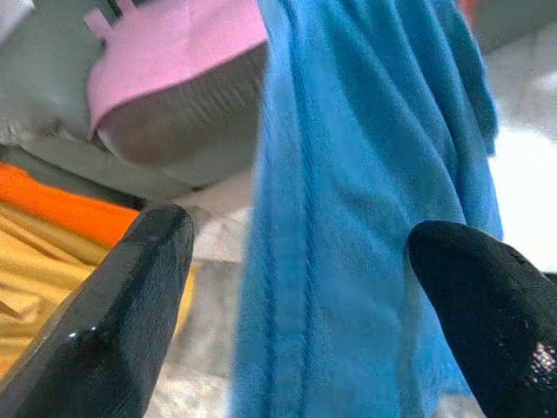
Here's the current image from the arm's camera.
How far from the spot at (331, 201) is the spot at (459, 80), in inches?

3.3 inches

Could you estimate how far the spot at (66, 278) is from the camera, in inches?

21.5 inches

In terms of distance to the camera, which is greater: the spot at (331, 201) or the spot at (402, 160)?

The spot at (402, 160)

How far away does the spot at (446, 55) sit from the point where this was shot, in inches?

4.8 inches

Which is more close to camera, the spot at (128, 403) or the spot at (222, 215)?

The spot at (128, 403)

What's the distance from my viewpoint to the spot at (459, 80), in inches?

5.0 inches

